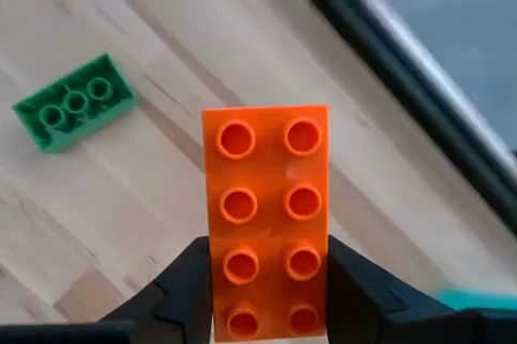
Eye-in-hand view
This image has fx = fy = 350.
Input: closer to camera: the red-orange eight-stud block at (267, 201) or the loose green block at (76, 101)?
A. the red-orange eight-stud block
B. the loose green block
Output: A
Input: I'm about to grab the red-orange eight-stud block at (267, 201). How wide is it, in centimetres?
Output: 3.0 centimetres
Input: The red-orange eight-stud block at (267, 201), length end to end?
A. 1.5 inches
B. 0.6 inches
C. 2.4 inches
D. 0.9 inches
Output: C
